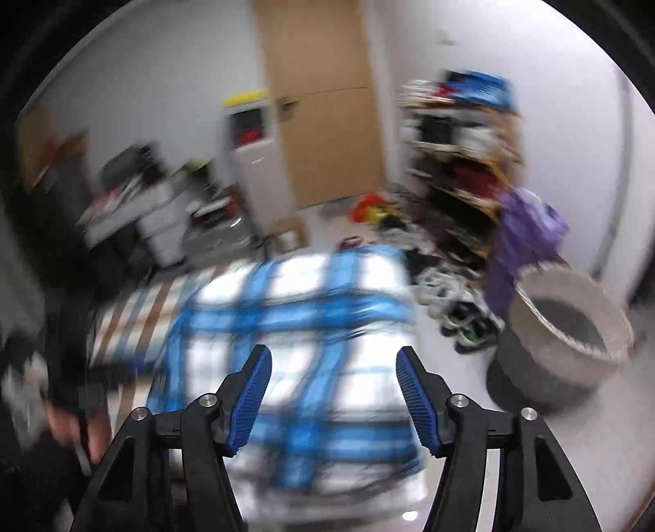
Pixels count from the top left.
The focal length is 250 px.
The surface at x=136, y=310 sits 71.6 centimetres from the camera.
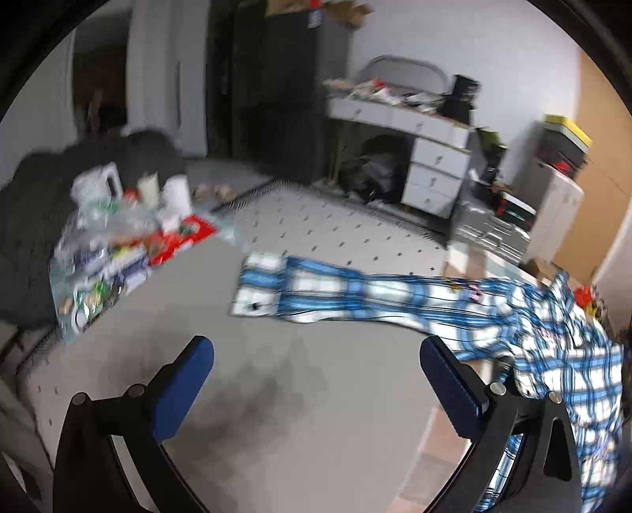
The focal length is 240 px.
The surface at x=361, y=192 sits 169.2 centimetres from the camera.
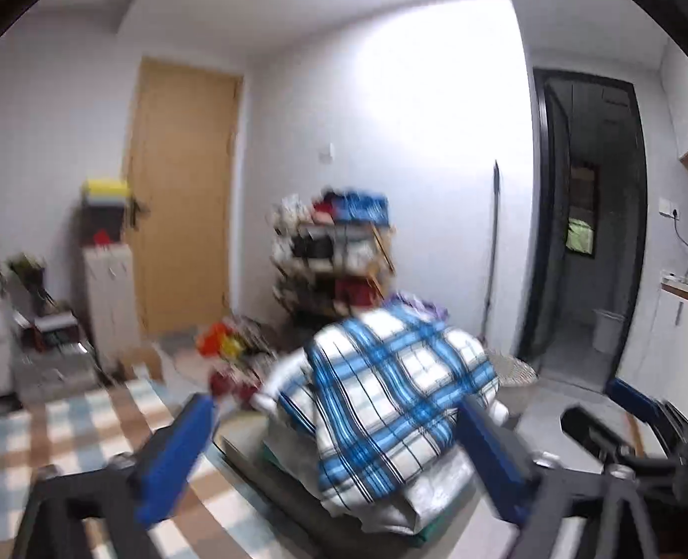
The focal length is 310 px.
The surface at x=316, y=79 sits 174.3 centimetres from the camera.
